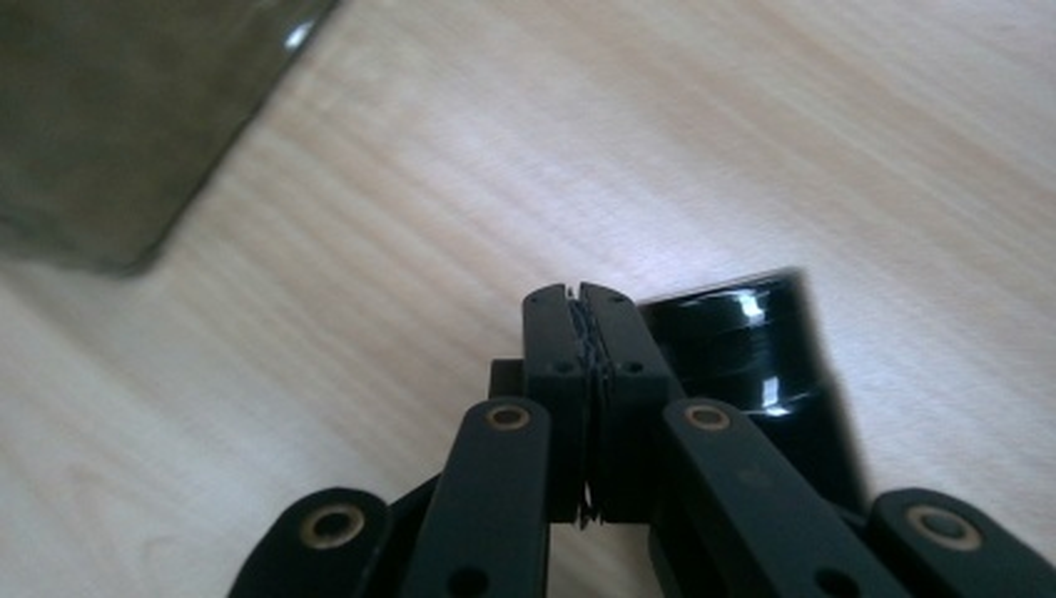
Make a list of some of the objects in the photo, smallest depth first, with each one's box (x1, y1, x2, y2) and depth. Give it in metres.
glossy black cylinder: [640, 269, 864, 513]; 0.131 m
dark olive box: [0, 0, 334, 272]; 0.163 m

